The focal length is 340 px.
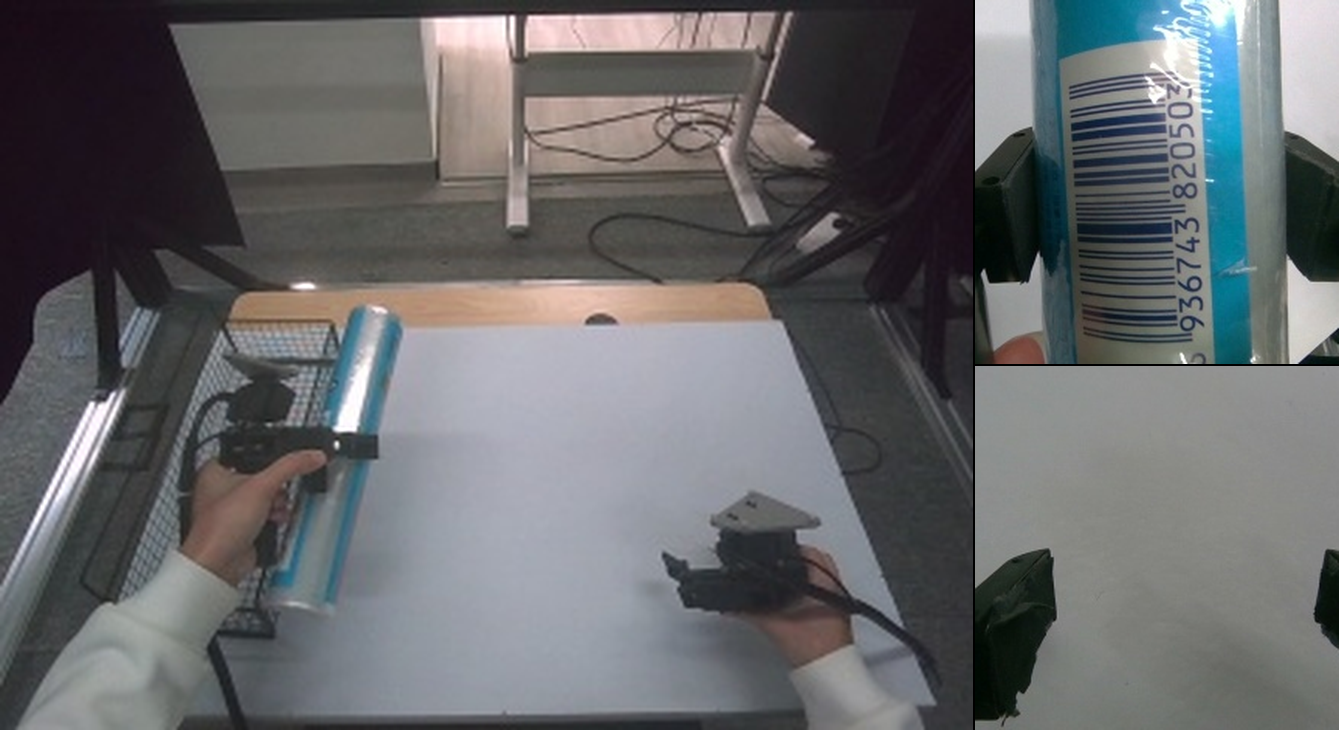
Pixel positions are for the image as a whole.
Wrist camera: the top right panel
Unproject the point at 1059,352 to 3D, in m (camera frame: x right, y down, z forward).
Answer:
(-0.023, 0.041, 0.078)

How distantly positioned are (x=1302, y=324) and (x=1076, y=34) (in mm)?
362

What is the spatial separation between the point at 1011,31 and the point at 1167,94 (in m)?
0.194

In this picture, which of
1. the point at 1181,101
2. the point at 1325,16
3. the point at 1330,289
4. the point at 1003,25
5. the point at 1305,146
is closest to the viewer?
the point at 1181,101

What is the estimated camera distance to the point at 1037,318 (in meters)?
0.198

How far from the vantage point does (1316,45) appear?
45.0 centimetres

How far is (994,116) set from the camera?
0.658ft

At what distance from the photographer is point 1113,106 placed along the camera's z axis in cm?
6.8

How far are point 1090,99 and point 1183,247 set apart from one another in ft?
0.118

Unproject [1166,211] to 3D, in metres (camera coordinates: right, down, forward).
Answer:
(0.002, 0.006, 0.068)

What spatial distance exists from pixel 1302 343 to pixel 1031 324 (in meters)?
0.273

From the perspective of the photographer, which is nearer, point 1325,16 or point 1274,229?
point 1274,229

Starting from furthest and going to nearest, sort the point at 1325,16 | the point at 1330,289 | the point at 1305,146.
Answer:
the point at 1325,16, the point at 1330,289, the point at 1305,146

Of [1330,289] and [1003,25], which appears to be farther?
[1330,289]

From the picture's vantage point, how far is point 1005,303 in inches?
7.43

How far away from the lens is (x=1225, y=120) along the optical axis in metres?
0.071

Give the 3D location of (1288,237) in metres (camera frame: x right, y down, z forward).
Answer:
(0.037, 0.016, 0.097)

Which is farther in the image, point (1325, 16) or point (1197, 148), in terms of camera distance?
point (1325, 16)

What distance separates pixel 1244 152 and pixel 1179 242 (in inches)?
0.93

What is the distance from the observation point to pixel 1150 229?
6.8cm

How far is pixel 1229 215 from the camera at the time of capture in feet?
0.233

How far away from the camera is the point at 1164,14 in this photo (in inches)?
2.65

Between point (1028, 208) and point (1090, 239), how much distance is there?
24 millimetres
